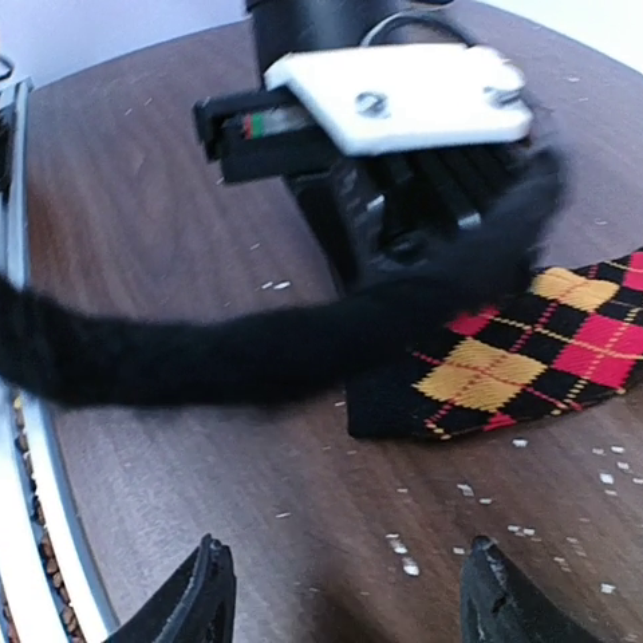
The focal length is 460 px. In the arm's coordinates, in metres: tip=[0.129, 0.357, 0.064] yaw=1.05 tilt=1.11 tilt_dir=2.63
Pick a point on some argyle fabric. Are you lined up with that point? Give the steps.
Argyle fabric: pixel (591, 328)
Where the gripper would land if lowered straight down: (347, 586)
Offset right in the picture: about 0.116 m
Offset up in the picture: about 0.100 m
Picture right, in the arm's axes = (cos(yaw), sin(yaw)) = (cos(1.05), sin(1.05)) = (0.498, 0.867)
Picture up, in the arm's axes = (-sin(yaw), cos(yaw)) = (-0.867, 0.498)
Move = offset right * picture right + offset up * picture up = 0.116 * (0.498, 0.867) + 0.100 * (-0.867, 0.498) = (-0.029, 0.150) m
Goal = tip + move = (0.129, 0.357) + (-0.029, 0.150) = (0.100, 0.507) m
Length of the move = sqrt((-0.029)^2 + 0.150^2) = 0.153 m
Lined up (within 0.02 m)? 0.153 >= 0.02, so no
